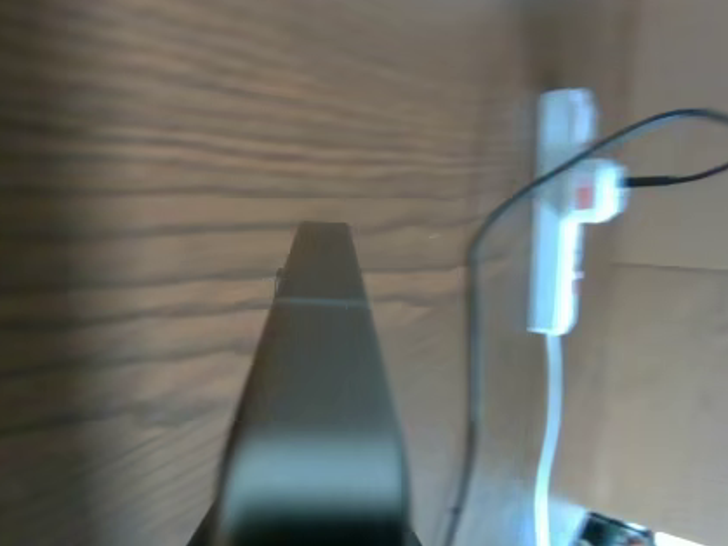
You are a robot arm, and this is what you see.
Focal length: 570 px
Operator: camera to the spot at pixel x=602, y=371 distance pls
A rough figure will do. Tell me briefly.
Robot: It's about 875 mm away.
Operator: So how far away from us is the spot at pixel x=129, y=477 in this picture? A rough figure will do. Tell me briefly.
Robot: I'd estimate 160 mm.
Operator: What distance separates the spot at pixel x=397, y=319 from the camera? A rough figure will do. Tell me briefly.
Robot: It's about 301 mm away.
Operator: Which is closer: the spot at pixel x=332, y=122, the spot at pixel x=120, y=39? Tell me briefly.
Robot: Closer: the spot at pixel x=120, y=39
